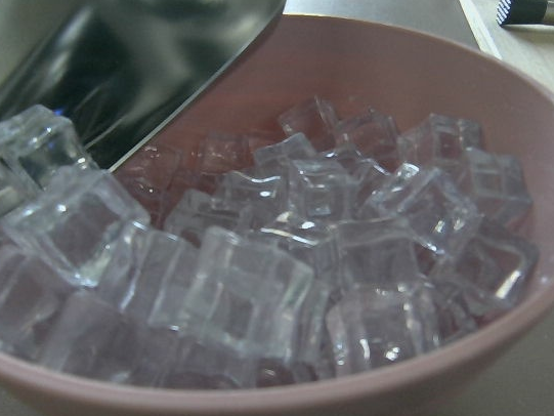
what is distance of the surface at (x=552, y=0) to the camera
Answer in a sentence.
I'd estimate 44.8 centimeters.
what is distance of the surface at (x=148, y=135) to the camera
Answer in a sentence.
I'd estimate 19.4 centimeters.
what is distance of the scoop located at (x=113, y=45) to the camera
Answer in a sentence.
I'd estimate 19.3 centimeters.
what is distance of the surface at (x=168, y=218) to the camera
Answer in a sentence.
I'd estimate 19.0 centimeters.
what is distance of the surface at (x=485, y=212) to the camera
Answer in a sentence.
I'd estimate 14.9 centimeters.
